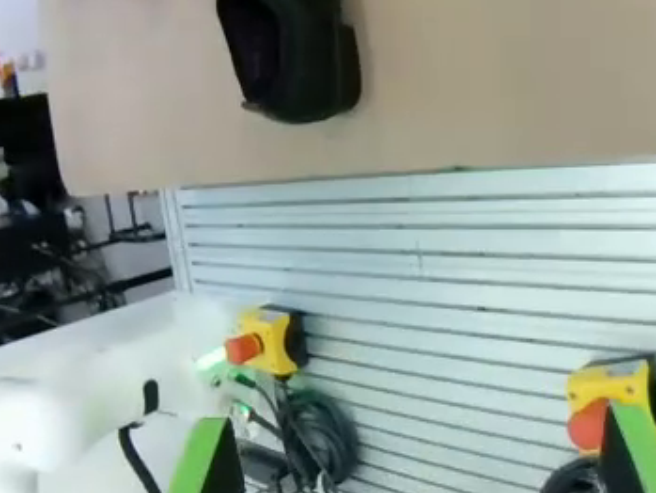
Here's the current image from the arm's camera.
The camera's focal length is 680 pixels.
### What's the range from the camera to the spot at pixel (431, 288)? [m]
0.753 m

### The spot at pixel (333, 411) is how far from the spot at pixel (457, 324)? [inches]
10.3 in

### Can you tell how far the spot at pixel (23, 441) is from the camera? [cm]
77.1 cm

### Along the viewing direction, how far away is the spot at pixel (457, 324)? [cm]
73.8 cm

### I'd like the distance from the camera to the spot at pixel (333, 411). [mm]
913 mm

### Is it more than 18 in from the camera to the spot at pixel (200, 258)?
yes

